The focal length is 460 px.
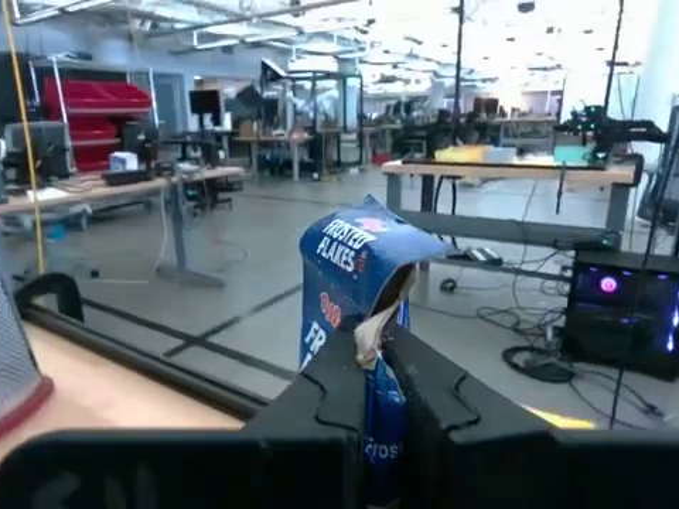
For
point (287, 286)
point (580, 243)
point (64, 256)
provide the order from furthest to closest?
point (64, 256) > point (287, 286) > point (580, 243)

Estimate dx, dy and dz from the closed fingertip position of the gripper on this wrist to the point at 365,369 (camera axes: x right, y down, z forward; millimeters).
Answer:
(-2, 1, -30)

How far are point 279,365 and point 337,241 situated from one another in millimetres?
2143

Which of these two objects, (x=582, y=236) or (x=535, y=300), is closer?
(x=582, y=236)

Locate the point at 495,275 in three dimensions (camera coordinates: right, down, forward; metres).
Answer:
(1.075, 0.142, 3.207)

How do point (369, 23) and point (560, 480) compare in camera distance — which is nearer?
point (560, 480)

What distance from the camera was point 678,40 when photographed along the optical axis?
3.980 m

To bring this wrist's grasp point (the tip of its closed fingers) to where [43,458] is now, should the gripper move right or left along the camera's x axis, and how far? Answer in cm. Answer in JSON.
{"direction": "left", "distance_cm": 2.9}

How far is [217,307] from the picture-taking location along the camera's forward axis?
9.140ft

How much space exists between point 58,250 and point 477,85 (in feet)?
14.477

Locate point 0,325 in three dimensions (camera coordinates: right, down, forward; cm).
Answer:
(-30.7, 6.5, 39.7)

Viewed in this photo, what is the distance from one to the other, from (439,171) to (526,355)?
40.20 inches

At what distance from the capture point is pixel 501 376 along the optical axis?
79.56 inches

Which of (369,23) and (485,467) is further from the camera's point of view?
(369,23)

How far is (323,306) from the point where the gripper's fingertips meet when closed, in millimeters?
17

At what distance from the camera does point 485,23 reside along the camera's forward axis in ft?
15.466

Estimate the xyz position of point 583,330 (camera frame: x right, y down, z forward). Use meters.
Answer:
(1.125, 0.350, 2.150)

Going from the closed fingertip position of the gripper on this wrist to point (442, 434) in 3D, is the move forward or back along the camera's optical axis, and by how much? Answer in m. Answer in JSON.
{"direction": "back", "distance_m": 0.050}

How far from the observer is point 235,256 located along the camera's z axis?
376.3 cm

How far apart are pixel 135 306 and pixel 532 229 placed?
7.684 feet

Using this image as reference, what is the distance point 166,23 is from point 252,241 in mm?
2932

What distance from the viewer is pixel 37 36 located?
4500 mm

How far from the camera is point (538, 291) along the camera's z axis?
287.1 cm

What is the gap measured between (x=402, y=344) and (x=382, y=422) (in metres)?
0.015

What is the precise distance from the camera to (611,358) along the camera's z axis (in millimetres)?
2115

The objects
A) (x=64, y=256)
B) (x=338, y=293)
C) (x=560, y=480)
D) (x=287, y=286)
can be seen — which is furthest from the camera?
(x=64, y=256)

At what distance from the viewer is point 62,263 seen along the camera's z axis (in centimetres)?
354.5
